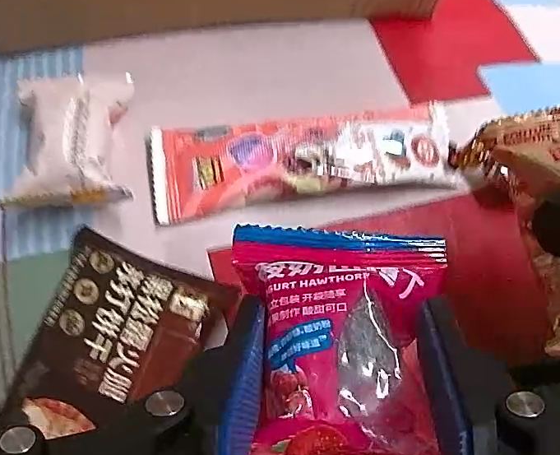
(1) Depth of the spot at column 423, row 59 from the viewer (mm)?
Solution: approximately 238 millimetres
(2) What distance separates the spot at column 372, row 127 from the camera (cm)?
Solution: approximately 20.0 centimetres
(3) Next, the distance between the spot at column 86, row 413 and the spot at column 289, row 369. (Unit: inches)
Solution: approximately 2.8 inches
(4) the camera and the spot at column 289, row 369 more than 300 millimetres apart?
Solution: no
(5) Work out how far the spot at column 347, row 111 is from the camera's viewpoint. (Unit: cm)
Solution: approximately 21.7 centimetres
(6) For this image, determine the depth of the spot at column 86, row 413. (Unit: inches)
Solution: approximately 5.5 inches
